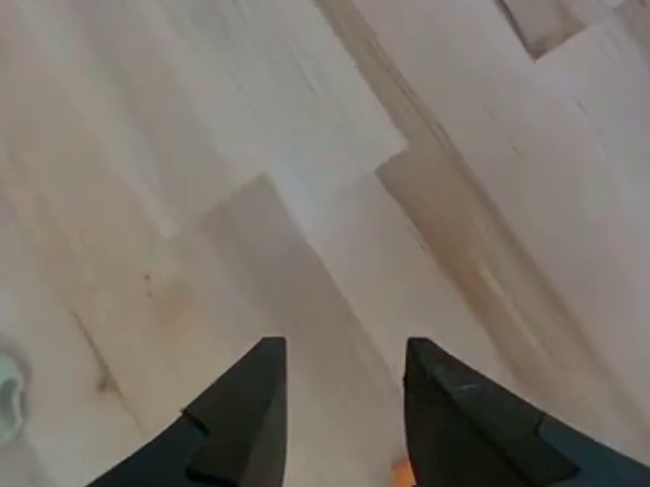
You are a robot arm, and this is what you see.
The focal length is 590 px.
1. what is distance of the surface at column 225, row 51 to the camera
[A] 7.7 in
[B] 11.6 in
[A] 7.7 in
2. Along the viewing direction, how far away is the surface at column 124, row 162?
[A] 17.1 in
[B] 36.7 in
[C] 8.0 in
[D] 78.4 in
[C] 8.0 in
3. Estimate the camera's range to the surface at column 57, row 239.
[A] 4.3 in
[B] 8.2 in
[B] 8.2 in
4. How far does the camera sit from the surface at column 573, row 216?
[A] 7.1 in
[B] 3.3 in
[A] 7.1 in
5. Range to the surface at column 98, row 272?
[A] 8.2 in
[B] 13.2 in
[A] 8.2 in
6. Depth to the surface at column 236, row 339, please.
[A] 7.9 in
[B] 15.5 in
[A] 7.9 in
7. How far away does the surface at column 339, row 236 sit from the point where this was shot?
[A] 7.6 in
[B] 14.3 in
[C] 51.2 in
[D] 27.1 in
[A] 7.6 in
